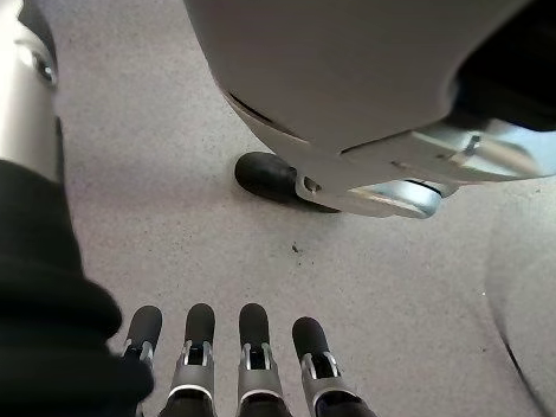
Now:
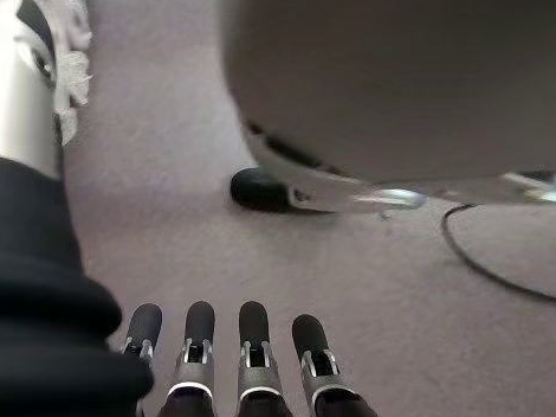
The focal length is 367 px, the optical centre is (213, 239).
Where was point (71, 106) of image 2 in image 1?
out of view
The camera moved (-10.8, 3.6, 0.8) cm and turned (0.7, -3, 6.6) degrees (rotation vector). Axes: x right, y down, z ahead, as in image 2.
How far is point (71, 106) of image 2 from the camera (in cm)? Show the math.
Match in image 1: out of view, so can't triangulate
Depth ≈ 57.8 cm
